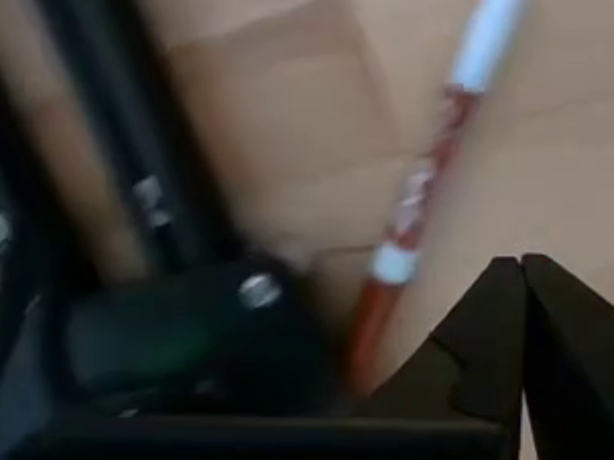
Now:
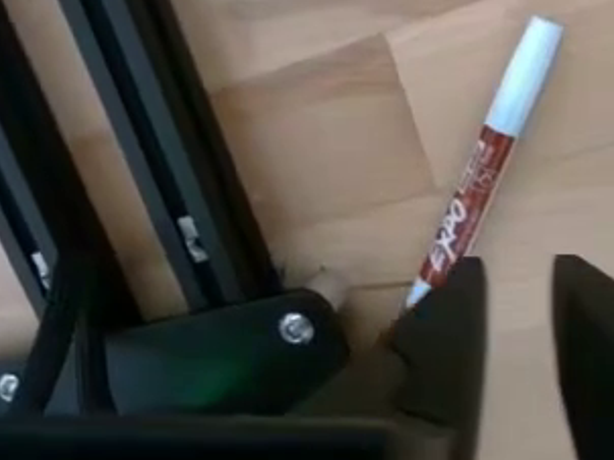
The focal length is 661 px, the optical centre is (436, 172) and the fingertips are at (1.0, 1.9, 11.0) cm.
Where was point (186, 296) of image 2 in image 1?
[146, 261]
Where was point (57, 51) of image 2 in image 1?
[10, 14]
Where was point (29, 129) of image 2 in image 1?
out of view
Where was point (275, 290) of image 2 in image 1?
[237, 253]
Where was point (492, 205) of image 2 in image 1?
[458, 164]
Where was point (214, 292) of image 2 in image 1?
[175, 256]
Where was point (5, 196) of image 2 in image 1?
out of view
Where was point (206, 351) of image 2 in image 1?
[170, 317]
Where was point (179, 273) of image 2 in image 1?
[139, 239]
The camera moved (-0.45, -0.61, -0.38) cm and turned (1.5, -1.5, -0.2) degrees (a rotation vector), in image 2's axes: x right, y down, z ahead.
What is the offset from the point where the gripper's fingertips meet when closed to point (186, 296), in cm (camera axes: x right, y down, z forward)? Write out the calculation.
In image 1: (146, 261)
Lens distortion: small
Corrected for the turn = (146, 261) rotated by (-1.5, 1.5, 0.2) degrees = (165, 277)
Parallax in x = 165 − 186 = -21 px
Pixels from centre = 165 − 436 = -271 px
Depth = (focal length × move right − pixels from centre × move ahead) ÷ parallax = (661 × (-0.45) − (-271) × (-0.38)) ÷ (-21) = (-297.45 − 102.98) ÷ (-21) = -400.43 ÷ (-21) = 19.1 cm
Right of the camera = (x − centre x) × depth ÷ focal length = (186 − 436) × 19.1 ÷ 661 = -7.2 cm
Down from the camera = (y − centre y) × depth ÷ focal length = (296 − 172) × 19.1 ÷ 661 = 3.6 cm
Offset = (right, down, depth) − fingertips = (-7.2, 3.6, 19.1) − (1.0, 1.9, 11.0) = (-8.2, 1.7, 8.1) cm
Is that point where the fingertips would close? no
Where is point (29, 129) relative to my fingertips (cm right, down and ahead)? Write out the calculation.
In image 1: out of view, so can't triangulate
Estimated depth ≈ 19.5 cm
Right of the camera = (x − centre x) × depth ÷ focal length = (29 − 436) × 19.5 ÷ 661 = -12.0 cm
Down from the camera = (y − centre y) × depth ÷ focal length = (129 − 172) × 19.5 ÷ 661 = -1.3 cm
Offset = (right, down, depth) − fingertips = (-12.0, -1.3, 19.5) − (1.0, 1.9, 11.0) = (-13.0, -3.2, 8.5) cm
Is that point where the fingertips would close? no
